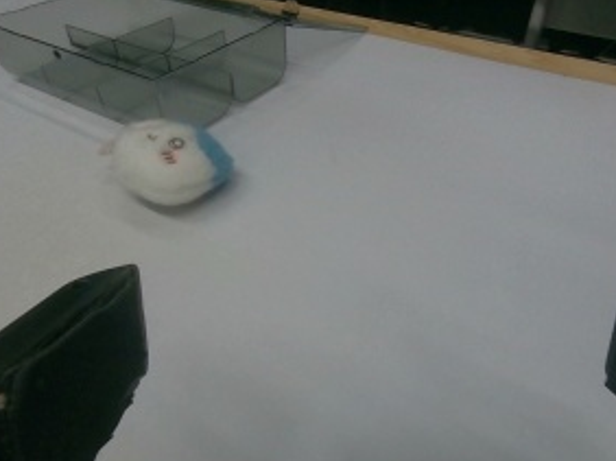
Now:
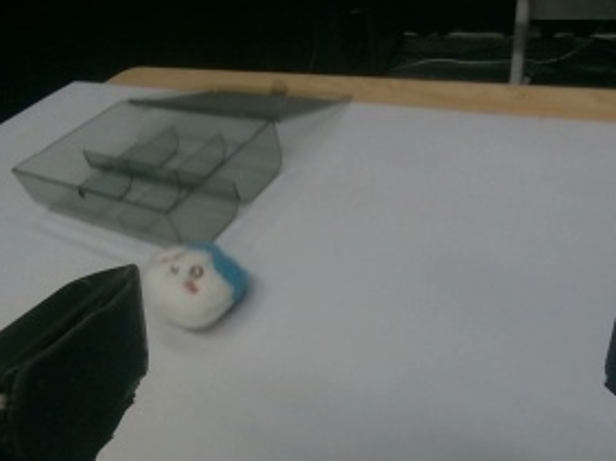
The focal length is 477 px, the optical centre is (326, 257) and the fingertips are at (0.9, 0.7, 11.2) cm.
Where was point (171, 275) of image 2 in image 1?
[147, 141]
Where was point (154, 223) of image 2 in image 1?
[137, 107]
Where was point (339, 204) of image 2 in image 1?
[342, 119]
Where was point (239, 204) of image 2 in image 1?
[232, 103]
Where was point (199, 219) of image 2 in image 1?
[188, 109]
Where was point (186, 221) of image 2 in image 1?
[174, 108]
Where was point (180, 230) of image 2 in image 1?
[165, 111]
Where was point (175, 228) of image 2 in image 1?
[160, 109]
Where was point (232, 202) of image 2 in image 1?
[226, 99]
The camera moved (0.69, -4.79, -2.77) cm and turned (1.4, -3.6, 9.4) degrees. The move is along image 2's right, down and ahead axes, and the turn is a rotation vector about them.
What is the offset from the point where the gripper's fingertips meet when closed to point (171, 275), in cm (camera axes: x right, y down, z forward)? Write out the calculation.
Same point in image 1: (147, 141)
Lens distortion: small
Without the rotation = (147, 141) rotated by (-1.4, 3.6, -9.4) degrees = (166, 183)
Shift in y = 183 - 275 = -92 px
Pixels from centre = 183 - 257 = -74 px
Depth = (focal length * move down - pixels from centre * move ahead) / shift = (477 * (-4.79) - (-74) * (-2.77)) / (-92) = (-2284.83 - 204.98) / (-92) = -2489.81 / (-92) = 27.1 cm
Right of the camera = (x - centre x) * depth / focal length = (171 - 326) * 27.1 / 477 = -8.8 cm
Down from the camera = (y - centre y) * depth / focal length = (275 - 257) * 27.1 / 477 = 1.0 cm
Offset = (right, down, depth) - fingertips = (-8.8, 1.0, 27.1) - (0.9, 0.7, 11.2) = (-9.7, 0.3, 15.9) cm
If I closed now, would that point be between the fingertips? no
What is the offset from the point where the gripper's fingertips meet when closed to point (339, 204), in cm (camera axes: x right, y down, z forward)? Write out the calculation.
Same point in image 1: (342, 119)
Lens distortion: small
Without the rotation = (342, 119) rotated by (-1.4, 3.6, -9.4) degrees = (350, 128)
Shift in y = 128 - 204 = -76 px
Pixels from centre = 128 - 257 = -129 px
Depth = (focal length * move down - pixels from centre * move ahead) / shift = (477 * (-4.79) - (-129) * (-2.77)) / (-76) = (-2284.83 - 357.33) / (-76) = -2642.16 / (-76) = 34.8 cm
Right of the camera = (x - centre x) * depth / focal length = (339 - 326) * 34.8 / 477 = 0.9 cm
Down from the camera = (y - centre y) * depth / focal length = (204 - 257) * 34.8 / 477 = -3.9 cm
Offset = (right, down, depth) - fingertips = (0.9, -3.9, 34.8) - (0.9, 0.7, 11.2) = (0.0, -4.6, 23.6) cm
If I closed now, would that point be between the fingertips? no
